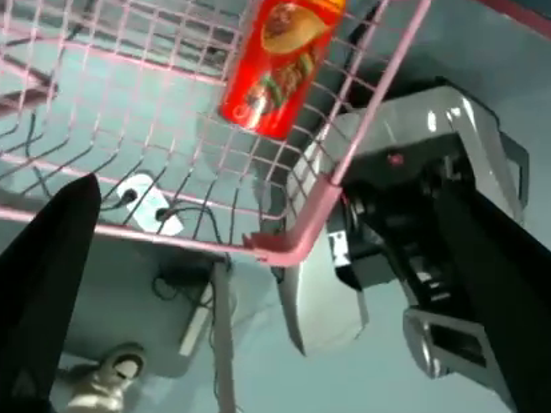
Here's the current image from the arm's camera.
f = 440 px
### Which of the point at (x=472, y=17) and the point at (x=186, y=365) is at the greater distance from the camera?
the point at (x=186, y=365)

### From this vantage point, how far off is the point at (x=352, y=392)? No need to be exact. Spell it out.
one hundred forty-six centimetres

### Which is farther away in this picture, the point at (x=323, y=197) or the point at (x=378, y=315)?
the point at (x=378, y=315)

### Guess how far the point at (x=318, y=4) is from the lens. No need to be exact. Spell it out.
thirty-two centimetres

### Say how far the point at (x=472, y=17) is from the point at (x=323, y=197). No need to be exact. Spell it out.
eighty centimetres

